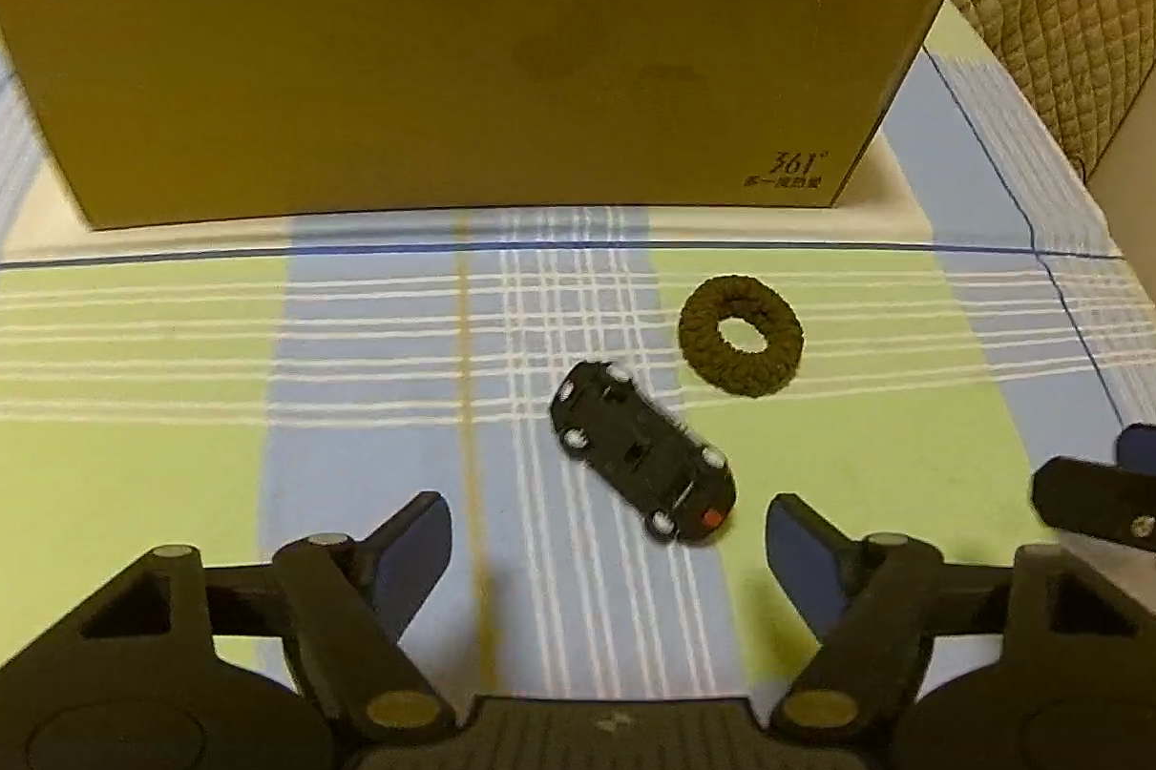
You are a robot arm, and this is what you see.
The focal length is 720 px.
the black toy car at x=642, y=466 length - 6.8 centimetres
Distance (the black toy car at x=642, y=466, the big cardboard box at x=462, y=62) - 14.1 centimetres
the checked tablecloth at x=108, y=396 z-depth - 20.9 centimetres
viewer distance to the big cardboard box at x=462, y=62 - 21.6 centimetres
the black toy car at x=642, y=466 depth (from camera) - 21.5 centimetres
